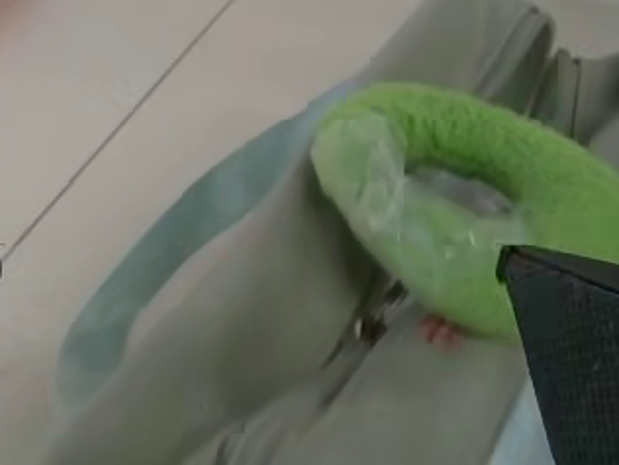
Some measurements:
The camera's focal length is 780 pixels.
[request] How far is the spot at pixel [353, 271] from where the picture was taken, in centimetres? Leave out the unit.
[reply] 20.4
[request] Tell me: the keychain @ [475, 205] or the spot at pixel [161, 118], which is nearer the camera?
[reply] keychain @ [475, 205]
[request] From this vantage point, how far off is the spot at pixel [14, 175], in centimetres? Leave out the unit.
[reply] 38.4
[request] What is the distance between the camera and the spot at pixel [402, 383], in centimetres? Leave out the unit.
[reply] 19.4
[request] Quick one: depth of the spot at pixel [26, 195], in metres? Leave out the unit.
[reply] 0.377
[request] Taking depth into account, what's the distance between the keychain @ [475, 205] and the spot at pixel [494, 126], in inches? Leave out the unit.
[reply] 0.8
